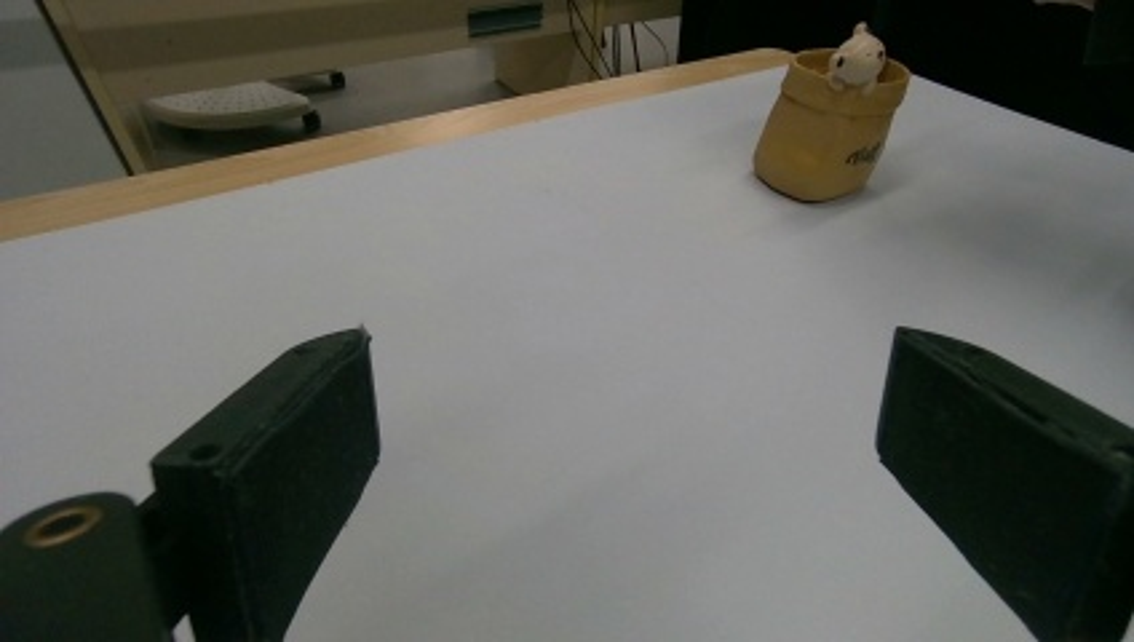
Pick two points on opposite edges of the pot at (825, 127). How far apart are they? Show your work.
Real size ≈ 7.3 cm
Edge pixels: (776, 102), (882, 146)
Size in the image = √((882 − 776)² + (146 − 102)²) = 115 px
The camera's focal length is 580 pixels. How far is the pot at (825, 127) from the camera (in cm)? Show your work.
Distance = focal length × real size ÷ size in the image = 580 × 7.3 ÷ 115 = 36.8 cm
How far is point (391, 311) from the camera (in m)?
0.288
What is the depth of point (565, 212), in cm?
36.3
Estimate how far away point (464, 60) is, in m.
2.279
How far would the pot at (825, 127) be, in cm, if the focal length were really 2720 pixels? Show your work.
Distance = focal length × real size ÷ size in the image = 2720 × 7.3 ÷ 115 = 172.7 cm
